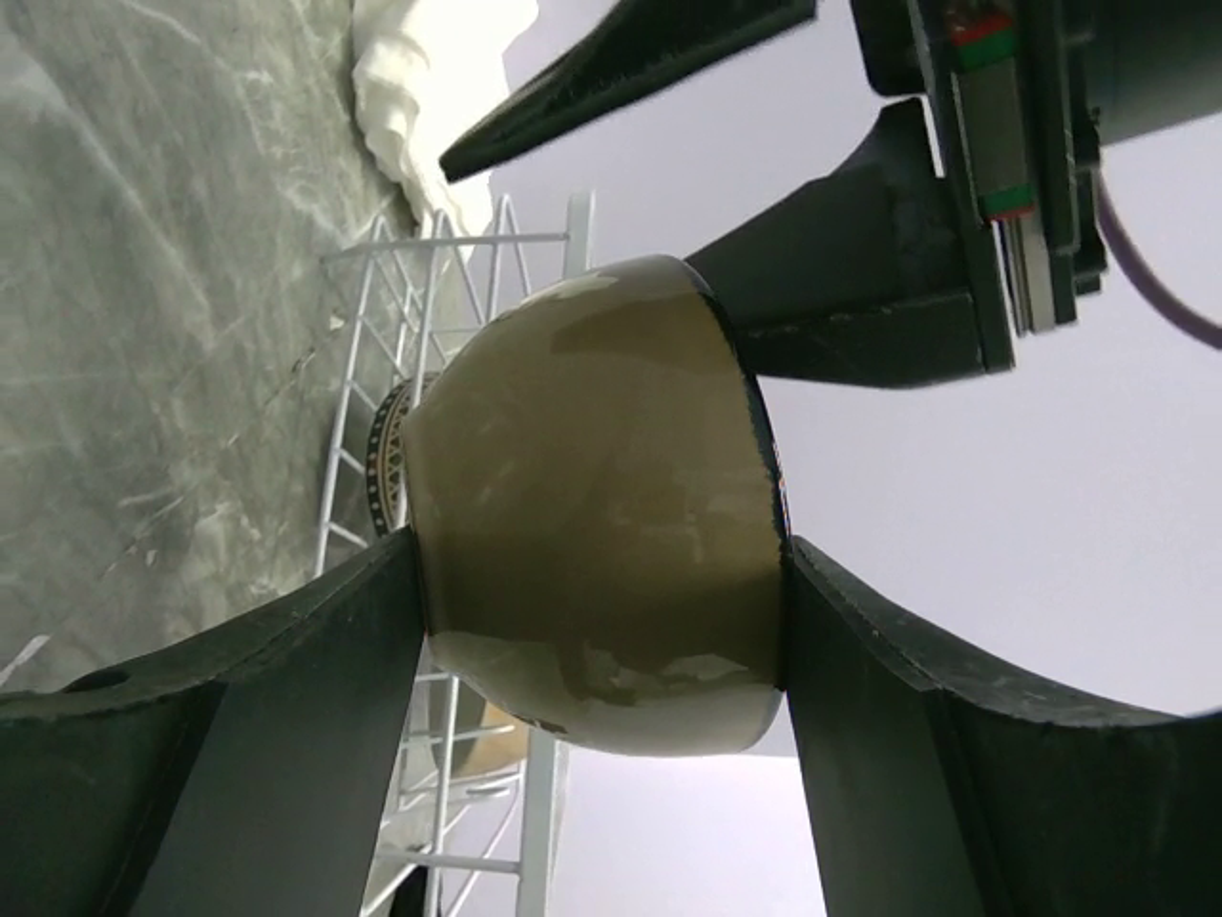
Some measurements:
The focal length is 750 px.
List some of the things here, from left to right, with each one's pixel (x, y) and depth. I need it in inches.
- white wire dish rack: [419, 300], 19.5 in
- white cloth: [426, 71], 13.6 in

